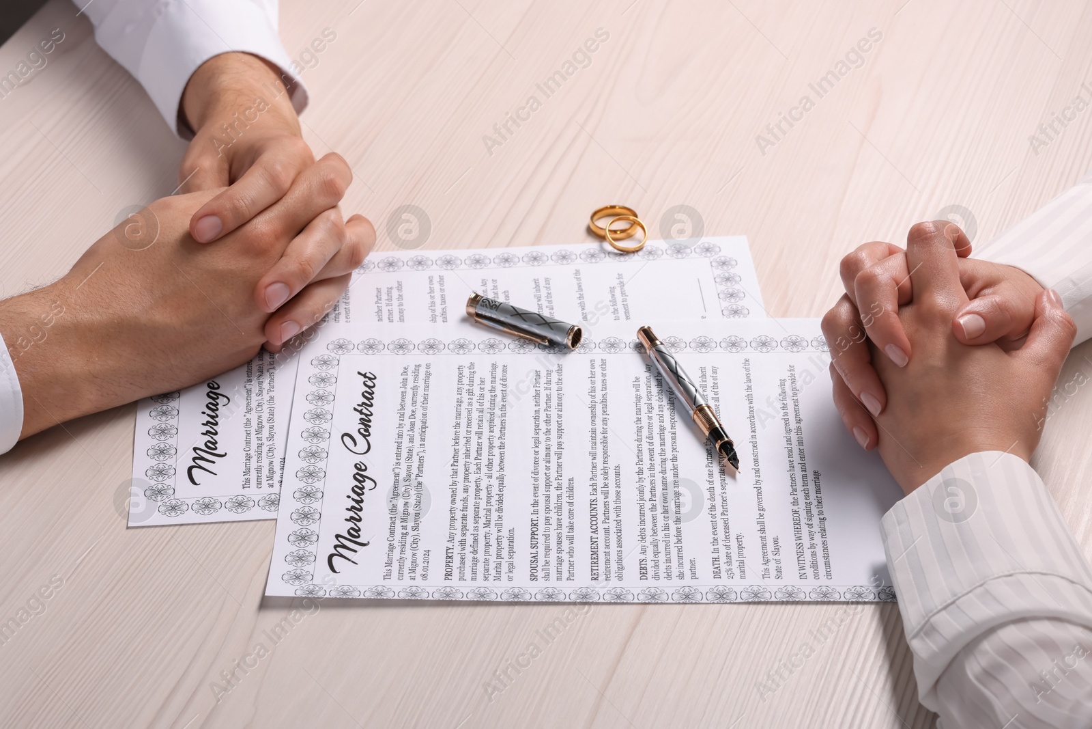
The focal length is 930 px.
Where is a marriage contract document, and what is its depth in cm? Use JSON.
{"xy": [577, 472], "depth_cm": 43.5}
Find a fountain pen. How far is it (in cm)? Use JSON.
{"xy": [689, 395], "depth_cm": 45.0}
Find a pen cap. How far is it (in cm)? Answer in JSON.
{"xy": [523, 322], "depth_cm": 48.1}
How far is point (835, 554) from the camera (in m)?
0.41
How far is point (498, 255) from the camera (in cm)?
52.1
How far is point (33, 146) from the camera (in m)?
0.55
